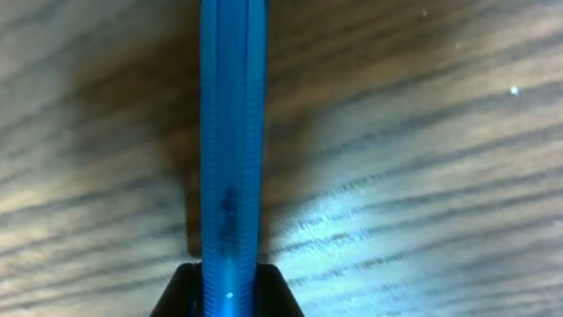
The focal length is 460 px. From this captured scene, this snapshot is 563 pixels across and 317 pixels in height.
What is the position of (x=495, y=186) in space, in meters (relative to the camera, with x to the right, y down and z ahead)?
(0.042, 0.005, 0.097)

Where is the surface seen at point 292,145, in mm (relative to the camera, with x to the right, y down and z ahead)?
(2, -3, 91)

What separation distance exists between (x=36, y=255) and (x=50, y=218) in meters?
0.01

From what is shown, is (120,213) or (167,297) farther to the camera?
(120,213)

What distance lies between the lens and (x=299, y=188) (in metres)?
0.10

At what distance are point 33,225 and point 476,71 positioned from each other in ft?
0.32

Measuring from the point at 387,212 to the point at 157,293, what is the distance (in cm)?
5.6

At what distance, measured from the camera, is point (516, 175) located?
0.10m

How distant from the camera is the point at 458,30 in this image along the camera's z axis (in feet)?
0.27

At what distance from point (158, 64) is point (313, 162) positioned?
36mm

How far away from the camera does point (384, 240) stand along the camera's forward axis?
103 millimetres

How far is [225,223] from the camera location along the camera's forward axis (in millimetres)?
80

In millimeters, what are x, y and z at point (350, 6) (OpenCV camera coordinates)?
(12, -26, 78)

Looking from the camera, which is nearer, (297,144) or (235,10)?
(235,10)

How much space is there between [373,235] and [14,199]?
7.8cm

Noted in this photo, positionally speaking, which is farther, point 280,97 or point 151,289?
point 151,289

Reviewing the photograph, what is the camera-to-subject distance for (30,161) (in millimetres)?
91

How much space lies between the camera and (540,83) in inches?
3.41

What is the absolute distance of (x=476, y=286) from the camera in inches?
4.33

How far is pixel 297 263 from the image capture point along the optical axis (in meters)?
0.11
